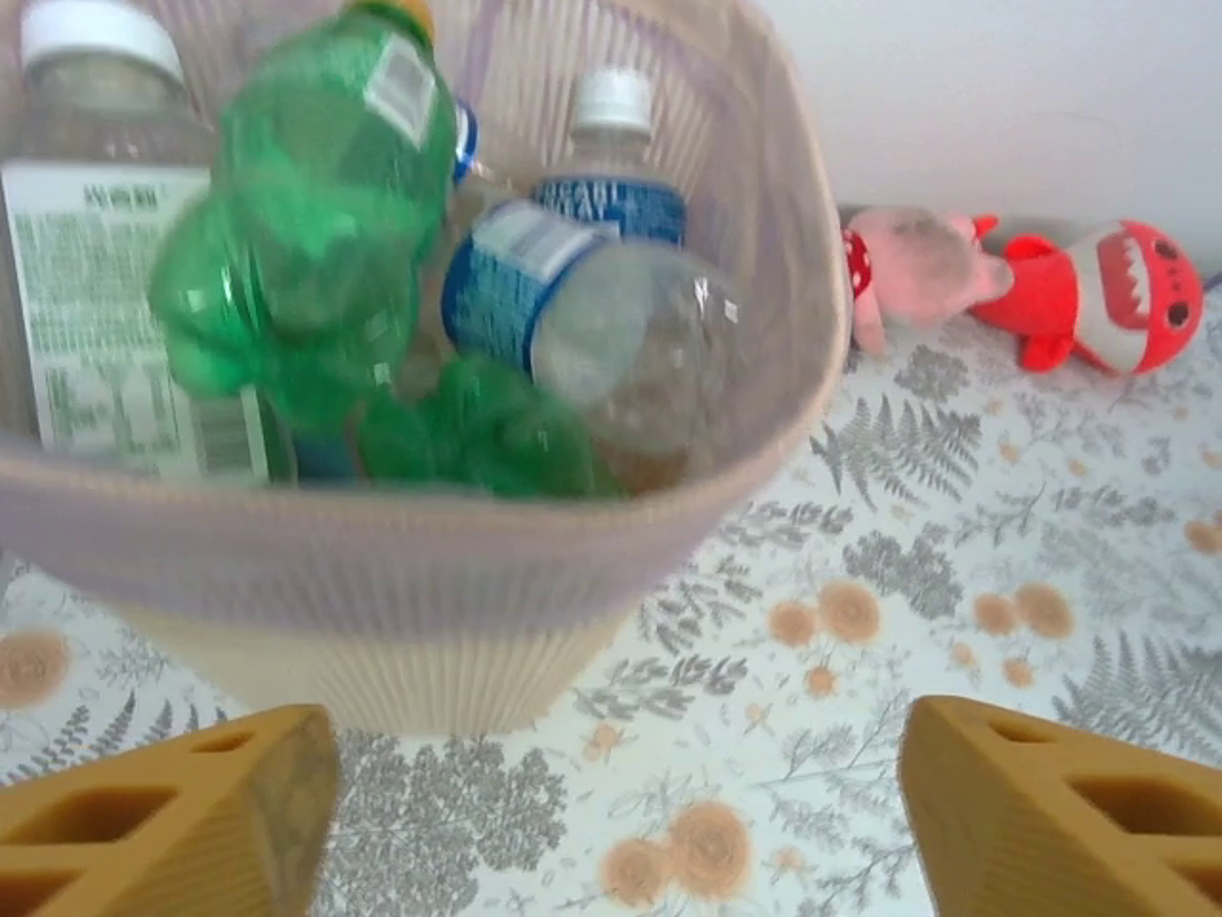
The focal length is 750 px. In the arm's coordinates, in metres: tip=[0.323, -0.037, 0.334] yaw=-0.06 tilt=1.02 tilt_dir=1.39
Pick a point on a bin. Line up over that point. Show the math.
Bin: at (478, 554)
Spot straight below the gripper: (496, 885)
Gap right in the image: about -0.020 m
Gap up in the image: about 0.044 m
Image right, in the arm's axes = (cos(yaw), sin(yaw)) = (cos(-0.06), sin(-0.06)) = (0.998, -0.060)
Image up, in the arm's axes = (-sin(yaw), cos(yaw)) = (0.060, 0.998)
Move = gap right * image right + gap up * image up = -0.020 * (0.998, -0.060) + 0.044 * (0.060, 0.998) = (-0.017, 0.045) m
New position = tip + move = (0.323, -0.037) + (-0.017, 0.045) = (0.306, 0.008) m
Length of the move = sqrt((-0.017)^2 + 0.045^2) = 0.048 m
Lined up before moving (within 0.02 m)? 0.048 >= 0.02, so no
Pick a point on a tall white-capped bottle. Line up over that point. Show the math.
Tall white-capped bottle: at (105, 249)
Spot straight below the gripper: (496, 885)
Gap right in the image: about -0.131 m
Gap up in the image: about 0.140 m
Image right, in the arm's axes = (cos(yaw), sin(yaw)) = (cos(-0.06), sin(-0.06)) = (0.998, -0.060)
Image up, in the arm's axes = (-sin(yaw), cos(yaw)) = (0.060, 0.998)
Move = gap right * image right + gap up * image up = -0.131 * (0.998, -0.060) + 0.140 * (0.060, 0.998) = (-0.122, 0.148) m
New position = tip + move = (0.323, -0.037) + (-0.122, 0.148) = (0.201, 0.111) m
Length of the move = sqrt((-0.122)^2 + 0.148^2) = 0.192 m
Lined up before moving (within 0.02 m)? 0.192 >= 0.02, so no
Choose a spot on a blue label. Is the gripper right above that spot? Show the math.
Blue label: at (506, 295)
Spot straight below the gripper: (496, 885)
Gap right in the image: about -0.019 m
Gap up in the image: about 0.138 m
Image right, in the arm's axes = (cos(yaw), sin(yaw)) = (cos(-0.06), sin(-0.06)) = (0.998, -0.060)
Image up, in the arm's axes = (-sin(yaw), cos(yaw)) = (0.060, 0.998)
Move = gap right * image right + gap up * image up = -0.019 * (0.998, -0.060) + 0.138 * (0.060, 0.998) = (-0.011, 0.139) m
New position = tip + move = (0.323, -0.037) + (-0.011, 0.139) = (0.312, 0.102) m
Length of the move = sqrt((-0.011)^2 + 0.139^2) = 0.139 m
Lined up (within 0.02 m)? 0.139 >= 0.02, so no
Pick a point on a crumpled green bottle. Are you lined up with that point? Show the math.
Crumpled green bottle: at (306, 211)
Spot straight below the gripper: (496, 885)
Gap right in the image: about -0.066 m
Gap up in the image: about 0.121 m
Image right, in the arm's axes = (cos(yaw), sin(yaw)) = (cos(-0.06), sin(-0.06)) = (0.998, -0.060)
Image up, in the arm's axes = (-sin(yaw), cos(yaw)) = (0.060, 0.998)
Move = gap right * image right + gap up * image up = -0.066 * (0.998, -0.060) + 0.121 * (0.060, 0.998) = (-0.059, 0.125) m
New position = tip + move = (0.323, -0.037) + (-0.059, 0.125) = (0.264, 0.088) m
Length of the move = sqrt((-0.059)^2 + 0.125^2) = 0.138 m
Lined up (within 0.02 m)? 0.138 >= 0.02, so no
